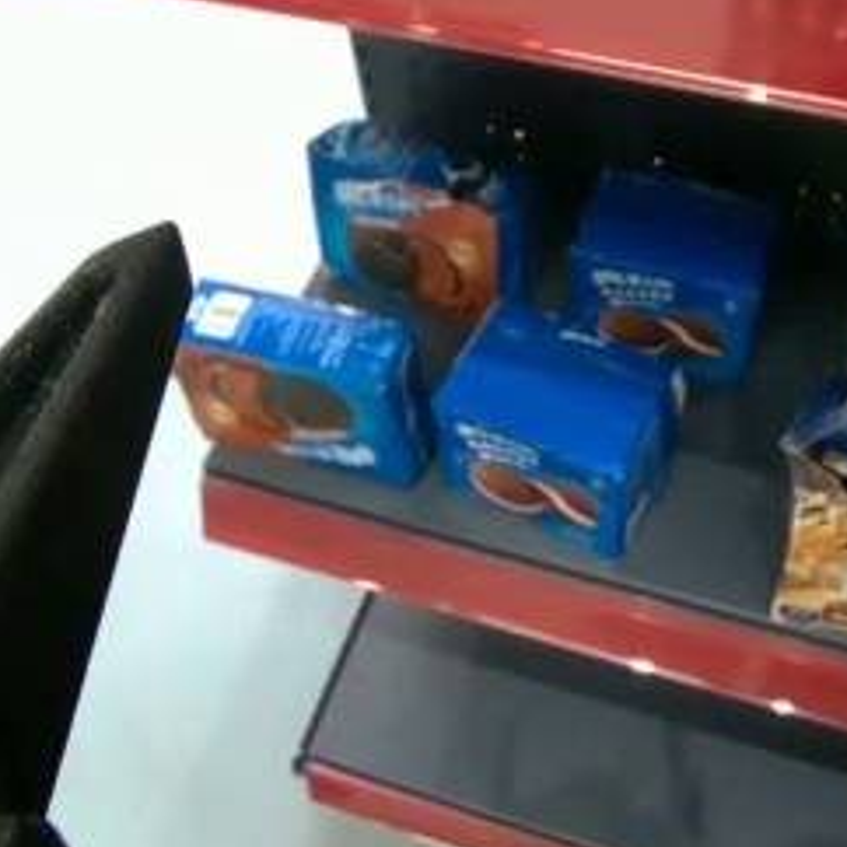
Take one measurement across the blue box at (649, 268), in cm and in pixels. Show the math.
True size ≈ 10.9 cm
Edge pixels: (574, 250), (760, 296)
Size in the image = √((760 − 574)² + (296 − 250)²) = 192 px
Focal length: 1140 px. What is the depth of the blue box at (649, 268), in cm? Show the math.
Depth = focal length × true size / size in the image = 1140 × 10.9 / 192 = 64.7 cm
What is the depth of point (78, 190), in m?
1.654
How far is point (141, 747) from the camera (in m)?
1.155
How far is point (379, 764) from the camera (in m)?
0.968
